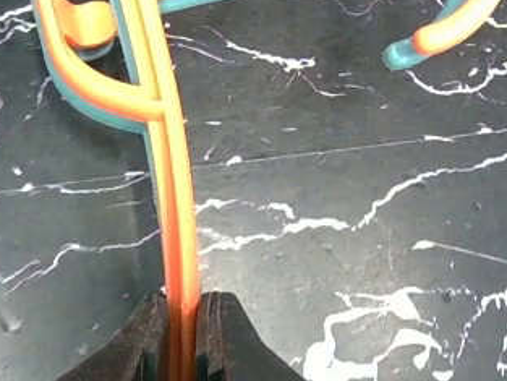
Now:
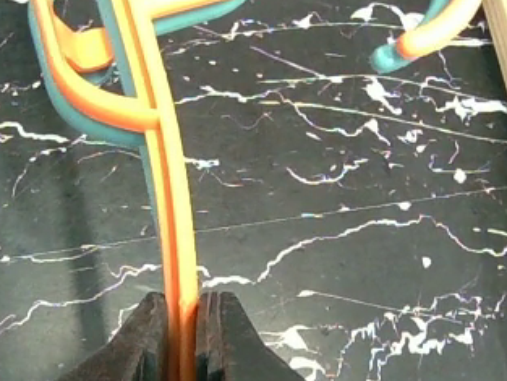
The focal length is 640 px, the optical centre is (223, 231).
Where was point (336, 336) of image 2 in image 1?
[460, 304]
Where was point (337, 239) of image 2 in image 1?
[472, 172]
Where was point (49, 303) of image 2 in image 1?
[82, 248]
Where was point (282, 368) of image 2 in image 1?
on the gripper
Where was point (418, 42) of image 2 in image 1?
moved
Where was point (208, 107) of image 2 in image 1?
out of view
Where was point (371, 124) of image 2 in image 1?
out of view
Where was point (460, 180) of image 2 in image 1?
out of view
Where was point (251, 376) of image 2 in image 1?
on the gripper
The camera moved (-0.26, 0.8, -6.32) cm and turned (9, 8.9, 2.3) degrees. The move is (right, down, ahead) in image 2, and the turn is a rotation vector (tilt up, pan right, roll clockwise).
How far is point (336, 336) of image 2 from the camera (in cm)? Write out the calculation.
Match in image 1: (460, 304)
Lens distortion: small
Without the rotation = (460, 304) rotated by (-9, -8.9, -2.3) degrees = (362, 395)
Disparity in y = 395 − 336 = 59 px
Pixels from centre = 395 − 231 = 164 px
Depth = (focal length × move down − pixels from centre × move ahead) ÷ disparity = (640 × 0.8 − 164 × (-6.32)) ÷ 59 = (512 − (-1036.48)) ÷ 59 = 1548.48 ÷ 59 = 26.2 cm
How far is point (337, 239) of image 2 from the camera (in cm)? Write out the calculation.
Match in image 1: (472, 172)
Lens distortion: small
Without the rotation = (472, 172) rotated by (-9, -8.9, -2.3) degrees = (362, 266)
Disparity in y = 266 − 239 = 27 px
Pixels from centre = 266 − 231 = 35 px
Depth = (focal length × move down − pixels from centre × move ahead) ÷ disparity = (640 × 0.8 − 35 × (-6.32)) ÷ 27 = (512 − (-221.2)) ÷ 27 = 733.2 ÷ 27 = 27.2 cm
